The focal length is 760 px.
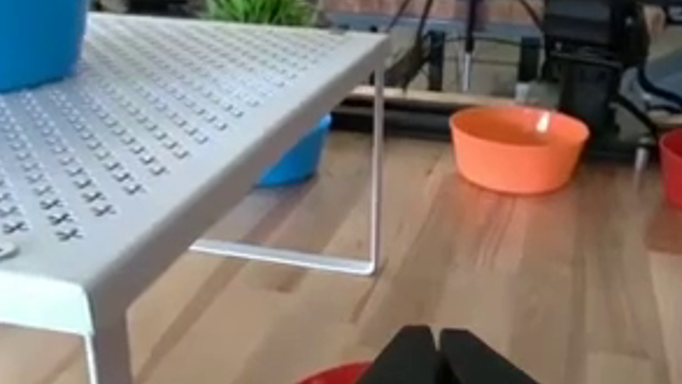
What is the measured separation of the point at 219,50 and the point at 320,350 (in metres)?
0.172

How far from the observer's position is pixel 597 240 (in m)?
0.547

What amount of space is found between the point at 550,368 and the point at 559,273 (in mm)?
116

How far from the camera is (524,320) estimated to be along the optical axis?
0.444m

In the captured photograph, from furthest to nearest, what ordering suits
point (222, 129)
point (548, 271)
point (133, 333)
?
point (548, 271) → point (133, 333) → point (222, 129)

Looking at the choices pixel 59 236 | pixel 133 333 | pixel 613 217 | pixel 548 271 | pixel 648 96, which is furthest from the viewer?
pixel 648 96

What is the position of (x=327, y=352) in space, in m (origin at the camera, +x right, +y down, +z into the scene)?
(-0.007, 0.089, 0.414)

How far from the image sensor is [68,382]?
0.392 metres

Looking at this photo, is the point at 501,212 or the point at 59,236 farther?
the point at 501,212

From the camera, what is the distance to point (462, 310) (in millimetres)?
456

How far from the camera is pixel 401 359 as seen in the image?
0.297ft

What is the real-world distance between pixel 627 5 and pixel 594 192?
0.571 feet

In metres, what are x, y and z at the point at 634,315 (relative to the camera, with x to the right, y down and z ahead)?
(0.180, 0.076, 0.449)

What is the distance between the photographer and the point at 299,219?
0.579m

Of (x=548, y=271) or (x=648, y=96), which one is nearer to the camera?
(x=548, y=271)

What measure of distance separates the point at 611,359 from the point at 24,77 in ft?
1.076

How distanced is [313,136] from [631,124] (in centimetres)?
31.7

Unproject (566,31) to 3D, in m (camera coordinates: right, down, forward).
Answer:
(0.205, -0.145, 0.682)

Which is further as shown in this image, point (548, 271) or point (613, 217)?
point (613, 217)

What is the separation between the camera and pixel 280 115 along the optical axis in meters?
0.296

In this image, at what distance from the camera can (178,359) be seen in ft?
1.349

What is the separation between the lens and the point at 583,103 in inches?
28.08

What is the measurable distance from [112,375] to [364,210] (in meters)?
0.415
